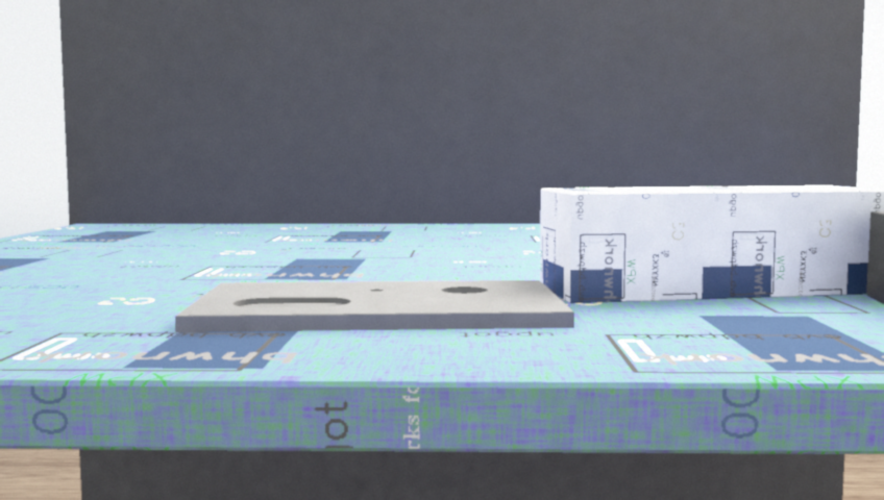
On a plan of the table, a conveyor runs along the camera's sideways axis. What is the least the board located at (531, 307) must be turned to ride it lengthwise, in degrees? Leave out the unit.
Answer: 3
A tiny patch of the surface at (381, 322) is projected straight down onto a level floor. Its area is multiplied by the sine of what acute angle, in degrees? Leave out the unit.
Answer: 0
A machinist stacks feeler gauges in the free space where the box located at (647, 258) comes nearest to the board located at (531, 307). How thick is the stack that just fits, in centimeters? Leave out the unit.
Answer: 0.7
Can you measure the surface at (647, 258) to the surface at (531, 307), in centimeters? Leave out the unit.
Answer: 11.3
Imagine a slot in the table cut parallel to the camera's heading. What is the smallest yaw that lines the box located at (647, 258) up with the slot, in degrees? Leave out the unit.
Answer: 80
